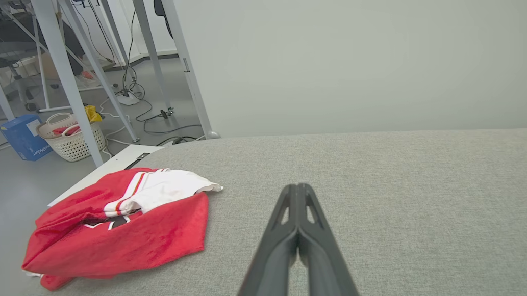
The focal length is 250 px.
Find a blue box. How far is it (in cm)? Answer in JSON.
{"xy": [30, 145], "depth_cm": 117.5}
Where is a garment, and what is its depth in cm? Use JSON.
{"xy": [111, 232], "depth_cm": 22.4}
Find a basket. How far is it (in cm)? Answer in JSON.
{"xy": [69, 145], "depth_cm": 112.0}
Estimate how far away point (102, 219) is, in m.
0.250
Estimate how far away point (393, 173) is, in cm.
33.4
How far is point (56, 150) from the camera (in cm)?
114.1
